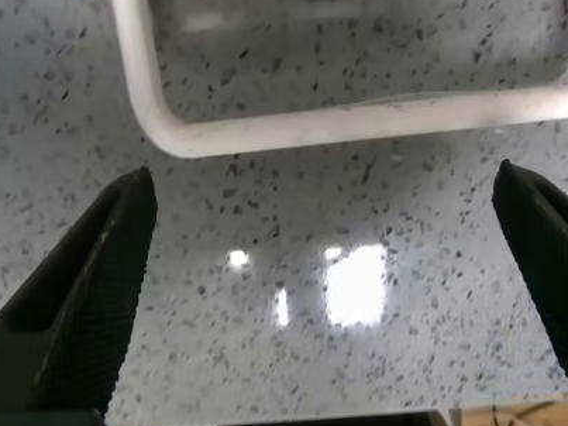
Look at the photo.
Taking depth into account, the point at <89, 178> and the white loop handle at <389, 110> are 10.6 centimeters apart.
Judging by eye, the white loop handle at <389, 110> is 12.7 centimeters from the camera.
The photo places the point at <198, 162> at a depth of 16.2 centimeters.
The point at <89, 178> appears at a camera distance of 16.2 centimeters.
